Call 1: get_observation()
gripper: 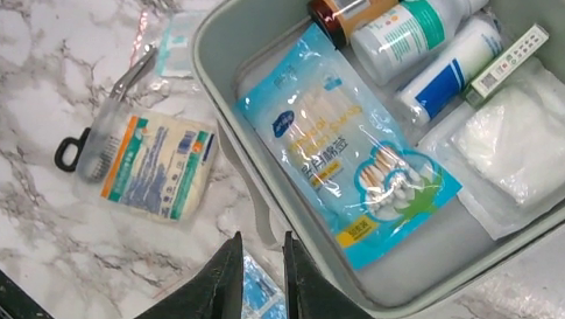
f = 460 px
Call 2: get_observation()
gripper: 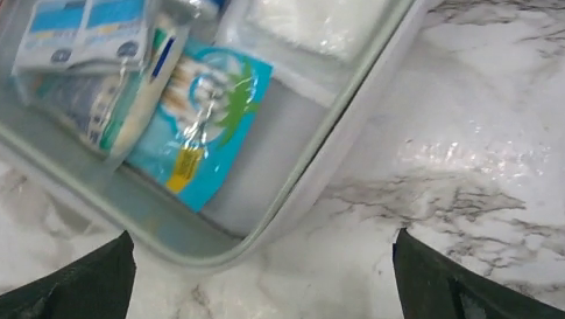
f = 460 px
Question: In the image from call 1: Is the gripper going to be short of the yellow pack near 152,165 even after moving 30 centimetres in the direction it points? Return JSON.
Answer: {"estimate": false}

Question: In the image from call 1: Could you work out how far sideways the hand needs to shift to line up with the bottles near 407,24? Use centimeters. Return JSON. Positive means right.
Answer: {"right_cm": 9.7}

